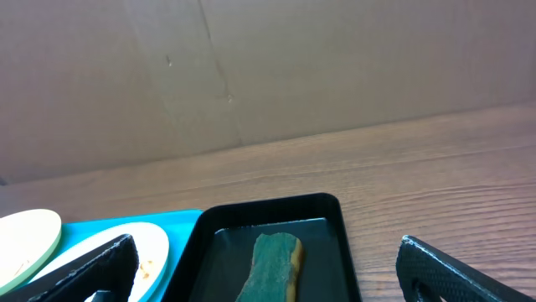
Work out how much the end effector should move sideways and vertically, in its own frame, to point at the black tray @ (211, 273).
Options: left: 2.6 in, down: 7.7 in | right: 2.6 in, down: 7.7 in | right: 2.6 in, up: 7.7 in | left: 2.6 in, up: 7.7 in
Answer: left: 2.6 in, down: 7.7 in
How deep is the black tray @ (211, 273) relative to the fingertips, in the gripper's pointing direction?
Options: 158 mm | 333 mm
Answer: 158 mm
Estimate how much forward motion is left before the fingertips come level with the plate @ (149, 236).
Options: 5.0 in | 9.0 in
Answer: 9.0 in
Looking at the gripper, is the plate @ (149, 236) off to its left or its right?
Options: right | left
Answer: left
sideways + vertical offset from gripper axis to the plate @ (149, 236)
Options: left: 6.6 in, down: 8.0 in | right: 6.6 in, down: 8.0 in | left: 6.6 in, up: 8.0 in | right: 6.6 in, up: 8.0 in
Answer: left: 6.6 in, down: 8.0 in
